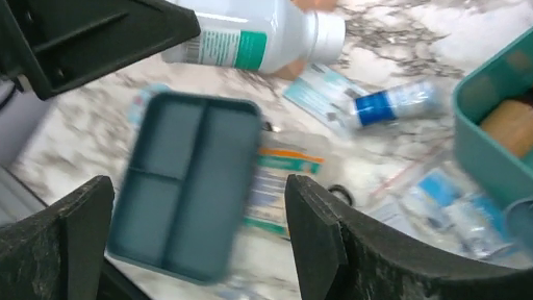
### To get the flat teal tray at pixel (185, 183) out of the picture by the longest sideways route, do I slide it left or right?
right

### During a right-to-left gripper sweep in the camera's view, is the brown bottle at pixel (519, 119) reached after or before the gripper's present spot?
before

